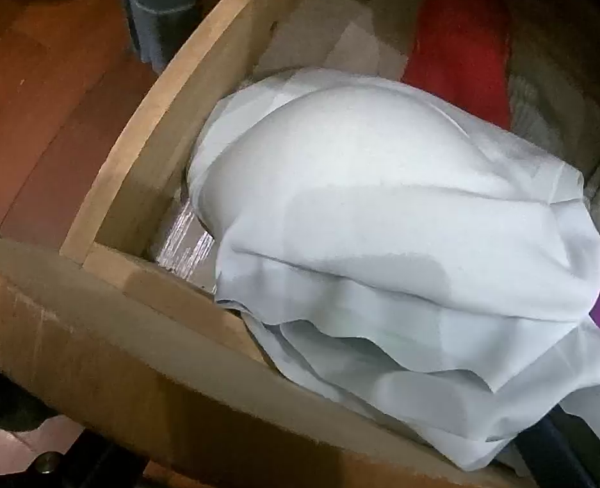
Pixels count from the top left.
Length of the straight line joining the spot at pixel <335, 480> and the spot at pixel <527, 120>? In cm, please.
Answer:
25.5 cm.
Which one is less deep in the scene, the spot at pixel <335, 480> or the spot at pixel <383, 33>?
Answer:
The spot at pixel <335, 480>.
depth of the spot at pixel <81, 55>
In cm, please.
Answer:
45.8 cm.
The spot at pixel <341, 15> — depth? In cm, please.
Answer:
22.1 cm.
What distance is there between the spot at pixel <55, 441> and the spot at pixel <383, 33>? In cm, please.
Answer:
61.0 cm.
Check whether the distance from the camera to the spot at pixel <55, 441> exceeds 70 cm.
Answer:
Nope.
distance camera the spot at pixel <378, 54>
In cm, please.
Answer:
22.3 cm.
